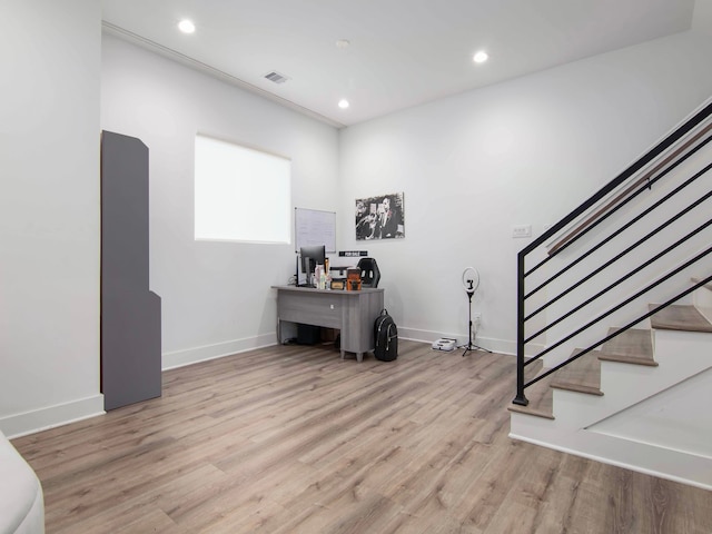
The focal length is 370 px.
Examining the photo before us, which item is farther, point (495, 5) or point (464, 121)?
point (464, 121)

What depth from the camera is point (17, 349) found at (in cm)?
238

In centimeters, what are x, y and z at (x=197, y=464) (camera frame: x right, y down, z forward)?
(-86, 107, 202)

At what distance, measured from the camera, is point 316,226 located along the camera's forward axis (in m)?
5.50

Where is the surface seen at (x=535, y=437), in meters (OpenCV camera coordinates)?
(1.07, 1.02, 2.21)

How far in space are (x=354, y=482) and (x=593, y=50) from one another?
176 inches

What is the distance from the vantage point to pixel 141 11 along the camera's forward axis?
313 cm

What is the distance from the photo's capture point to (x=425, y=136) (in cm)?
503

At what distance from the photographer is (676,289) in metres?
3.08

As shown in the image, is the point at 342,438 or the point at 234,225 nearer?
the point at 342,438

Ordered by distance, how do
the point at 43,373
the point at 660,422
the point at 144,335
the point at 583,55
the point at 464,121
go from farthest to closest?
the point at 464,121
the point at 583,55
the point at 144,335
the point at 43,373
the point at 660,422

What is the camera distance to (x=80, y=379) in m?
2.63

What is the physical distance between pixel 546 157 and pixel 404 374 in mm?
2857

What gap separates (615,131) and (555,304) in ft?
6.33

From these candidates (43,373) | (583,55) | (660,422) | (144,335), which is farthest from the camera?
(583,55)

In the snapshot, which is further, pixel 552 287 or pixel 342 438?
pixel 552 287

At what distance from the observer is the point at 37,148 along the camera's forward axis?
2459mm

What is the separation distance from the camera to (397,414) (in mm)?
2662

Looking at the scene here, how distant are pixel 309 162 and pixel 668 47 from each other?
4.13 meters

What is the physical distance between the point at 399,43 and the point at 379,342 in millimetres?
3037

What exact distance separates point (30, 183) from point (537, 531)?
342 centimetres

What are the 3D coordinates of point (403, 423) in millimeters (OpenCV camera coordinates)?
(320, 1058, 2516)

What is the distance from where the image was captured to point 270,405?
2.84m
